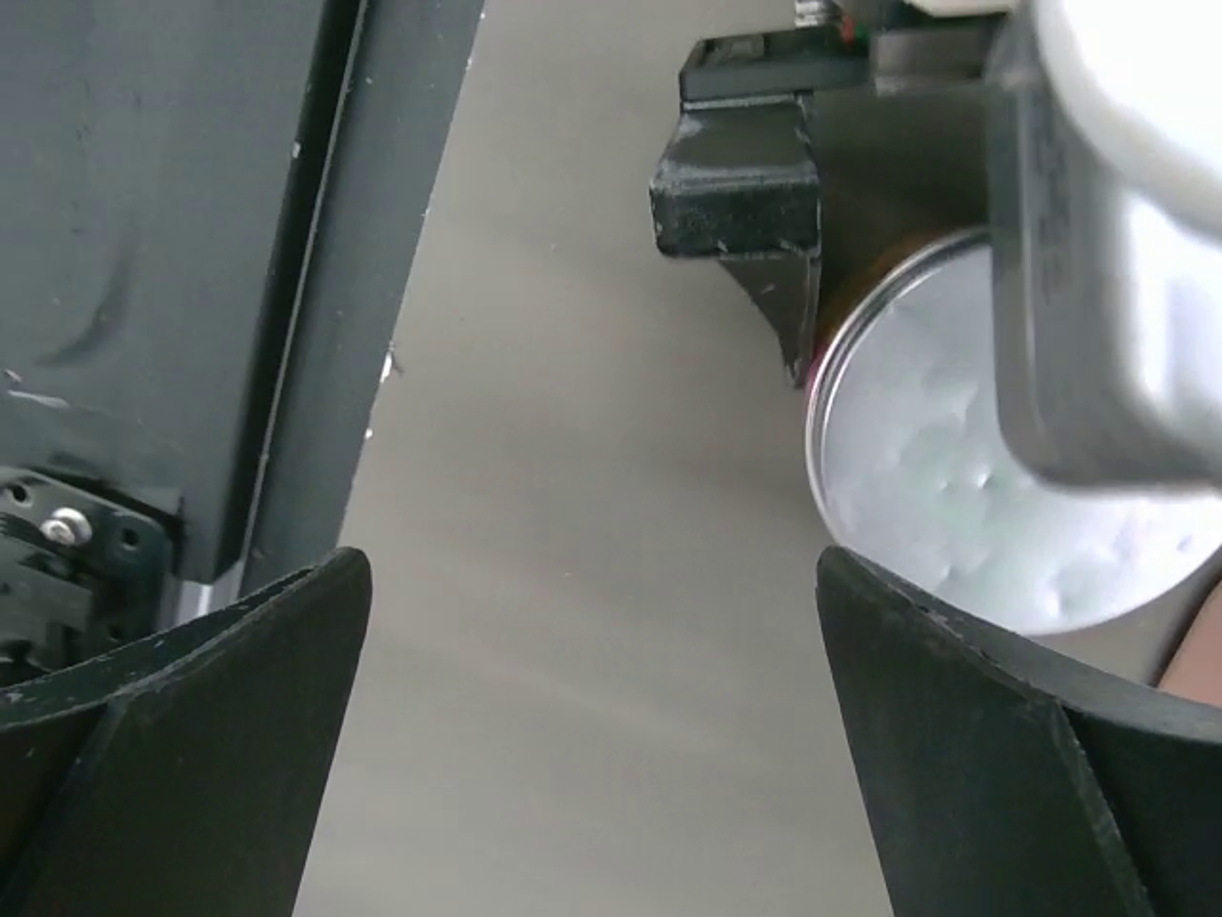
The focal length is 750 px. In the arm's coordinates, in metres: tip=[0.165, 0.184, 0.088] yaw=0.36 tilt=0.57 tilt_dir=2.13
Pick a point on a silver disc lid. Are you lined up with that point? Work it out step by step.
Silver disc lid: pixel (919, 486)
Where the gripper would land: (629, 448)
Offset right in the picture ≈ 0.064 m
Offset up in the picture ≈ 0.016 m (measured in the arm's xy plane; from this camera angle, the point appears below the landing spot)
Picture right, in the arm's axes = (cos(yaw), sin(yaw)) = (cos(0.36), sin(0.36)) = (0.936, 0.352)
Picture up, in the arm's axes = (-sin(yaw), cos(yaw)) = (-0.352, 0.936)
Move = offset right × picture right + offset up × picture up = 0.064 × (0.936, 0.352) + 0.016 × (-0.352, 0.936) = (0.054, 0.038) m
Target = tip + move = (0.165, 0.184) + (0.054, 0.038) = (0.219, 0.222) m
Distance to move = √(0.054² + 0.038²) = 0.066 m
Lined up (within 0.02 m)? 0.066 ≥ 0.02, so no
